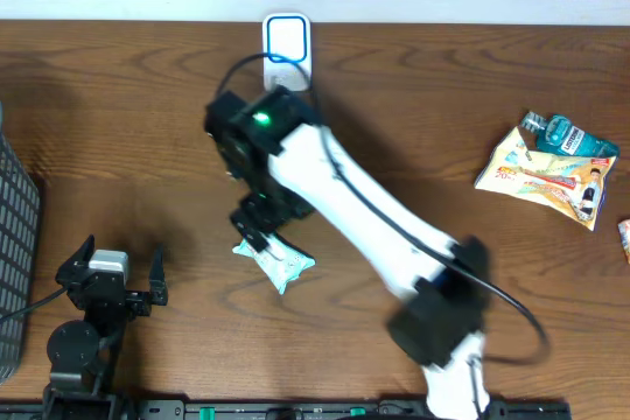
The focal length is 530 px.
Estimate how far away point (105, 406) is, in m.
0.638
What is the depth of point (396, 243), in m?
0.478
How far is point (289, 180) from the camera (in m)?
0.530
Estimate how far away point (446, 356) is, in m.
0.523
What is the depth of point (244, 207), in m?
0.693
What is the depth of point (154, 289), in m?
0.718
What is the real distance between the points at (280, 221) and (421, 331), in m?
0.255
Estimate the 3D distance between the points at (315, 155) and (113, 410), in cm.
38.9
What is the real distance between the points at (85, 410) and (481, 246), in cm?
47.5
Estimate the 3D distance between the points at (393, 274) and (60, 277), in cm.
44.3
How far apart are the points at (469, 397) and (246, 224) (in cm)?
34.0
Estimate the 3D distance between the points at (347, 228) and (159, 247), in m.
0.328
